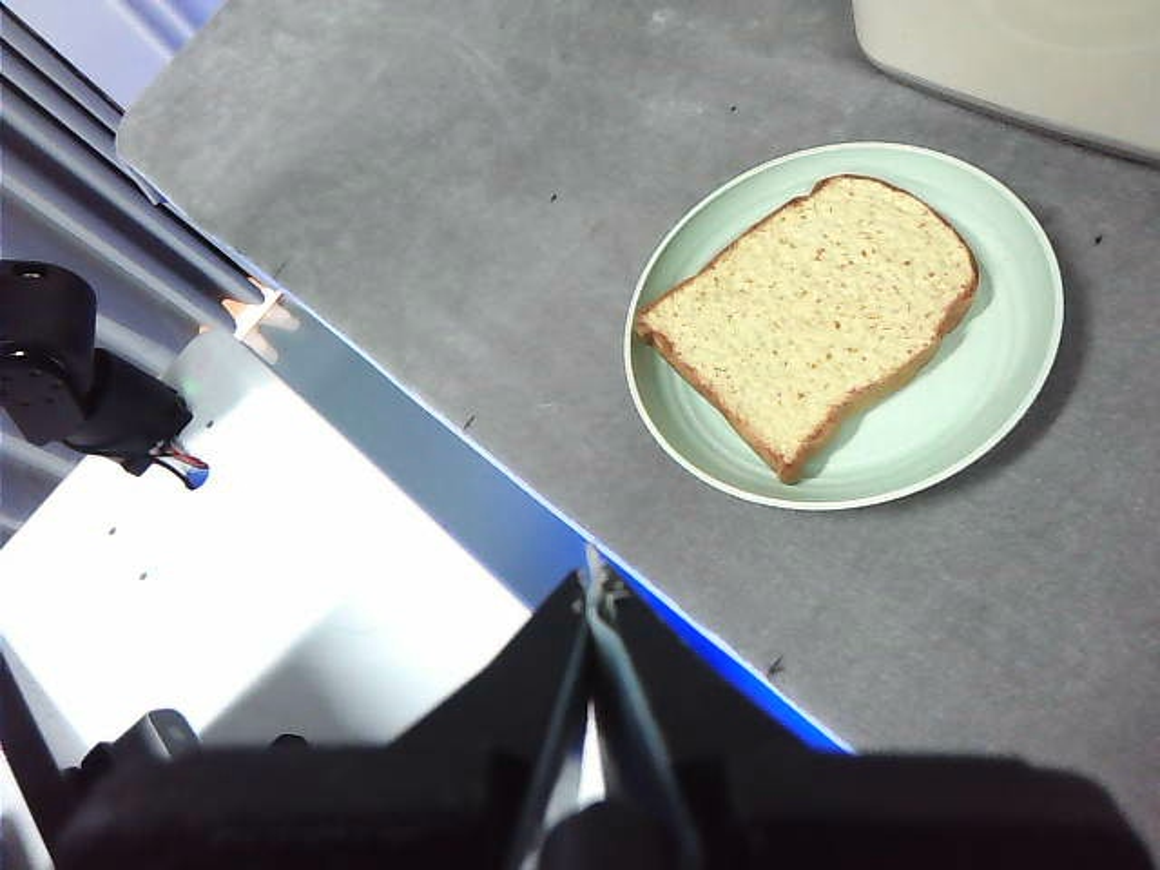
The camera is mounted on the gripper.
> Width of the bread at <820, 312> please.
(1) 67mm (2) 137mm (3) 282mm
(2)
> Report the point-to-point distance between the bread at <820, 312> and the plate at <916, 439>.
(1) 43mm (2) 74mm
(2)
